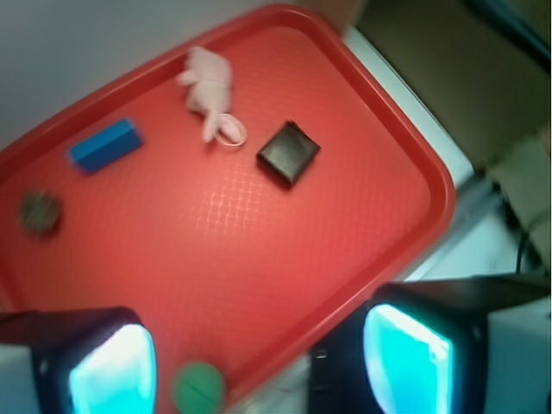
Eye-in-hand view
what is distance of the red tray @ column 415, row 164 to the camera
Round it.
I'd estimate 0.31m.
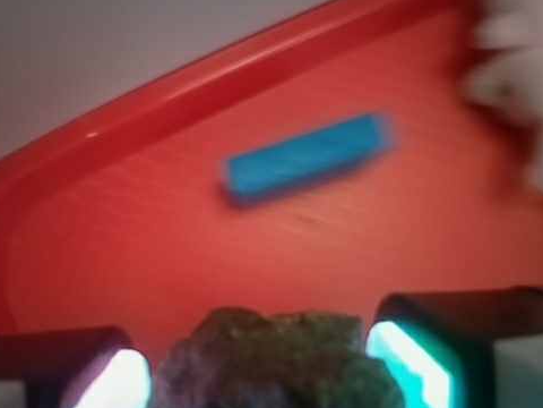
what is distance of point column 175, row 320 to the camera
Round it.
I'd estimate 0.19m.
